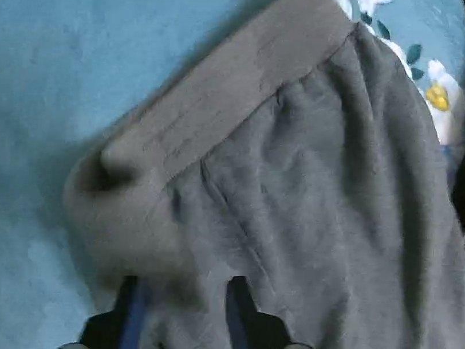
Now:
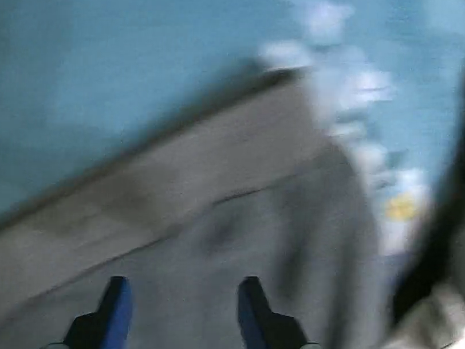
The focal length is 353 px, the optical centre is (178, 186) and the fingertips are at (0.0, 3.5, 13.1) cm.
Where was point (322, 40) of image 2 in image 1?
out of view
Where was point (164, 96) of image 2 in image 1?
[196, 23]
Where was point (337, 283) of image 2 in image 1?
[400, 165]
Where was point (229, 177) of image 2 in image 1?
[276, 70]
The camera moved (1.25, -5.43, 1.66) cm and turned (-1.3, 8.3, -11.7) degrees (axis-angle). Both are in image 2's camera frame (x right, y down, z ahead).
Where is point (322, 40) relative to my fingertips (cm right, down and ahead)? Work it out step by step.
In image 1: out of view, so can't triangulate
Estimated depth ≈ 19.2 cm
Right of the camera ≈ 8.9 cm
Down from the camera ≈ -9.1 cm
Offset = (right, down, depth) - fingertips = (8.9, -9.1, 19.2) - (0.0, 3.5, 13.1) = (8.9, -12.6, 6.1) cm
Would the fingertips close on that exact spot? no
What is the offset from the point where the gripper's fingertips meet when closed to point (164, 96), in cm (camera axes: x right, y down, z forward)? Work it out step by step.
In image 1: (196, 23)
Lens distortion: too large to triangulate
Estimated depth ≈ 18.3 cm
Right of the camera ≈ -0.8 cm
Down from the camera ≈ -4.8 cm
Offset = (right, down, depth) - fingertips = (-0.8, -4.8, 18.3) - (0.0, 3.5, 13.1) = (-0.8, -8.3, 5.2) cm
Would the fingertips close on that exact spot? no
